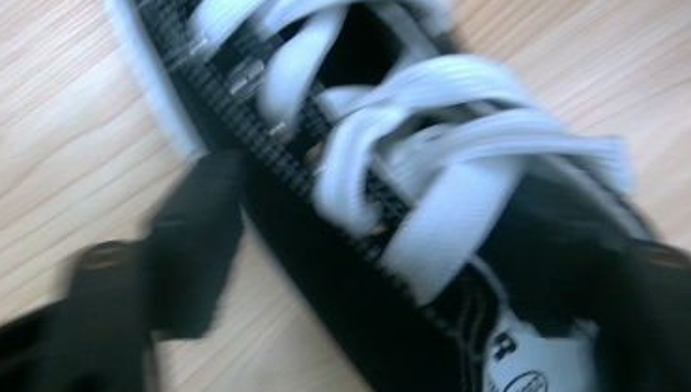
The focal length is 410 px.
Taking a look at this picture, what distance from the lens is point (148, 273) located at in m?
0.069

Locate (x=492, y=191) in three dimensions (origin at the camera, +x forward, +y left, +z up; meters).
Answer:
(0.095, -0.034, 0.001)

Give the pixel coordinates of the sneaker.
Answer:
(325, 273)

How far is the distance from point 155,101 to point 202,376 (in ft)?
0.345

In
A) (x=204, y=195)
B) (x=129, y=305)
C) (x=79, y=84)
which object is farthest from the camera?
(x=79, y=84)

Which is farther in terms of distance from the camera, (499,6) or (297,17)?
(499,6)

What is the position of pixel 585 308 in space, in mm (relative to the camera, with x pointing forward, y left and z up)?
(79, -46, -21)

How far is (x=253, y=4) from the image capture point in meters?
0.115

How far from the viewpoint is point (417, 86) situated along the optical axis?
10.6cm

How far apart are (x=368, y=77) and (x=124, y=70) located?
0.090m

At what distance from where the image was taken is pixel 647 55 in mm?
150

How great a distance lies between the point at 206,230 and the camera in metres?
0.076

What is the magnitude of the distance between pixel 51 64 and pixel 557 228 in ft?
0.557

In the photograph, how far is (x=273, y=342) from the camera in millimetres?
155

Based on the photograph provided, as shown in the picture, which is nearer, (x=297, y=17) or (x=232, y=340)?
(x=297, y=17)

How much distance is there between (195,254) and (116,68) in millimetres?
106

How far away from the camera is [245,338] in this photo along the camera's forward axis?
0.154m

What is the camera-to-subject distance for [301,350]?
0.510 feet
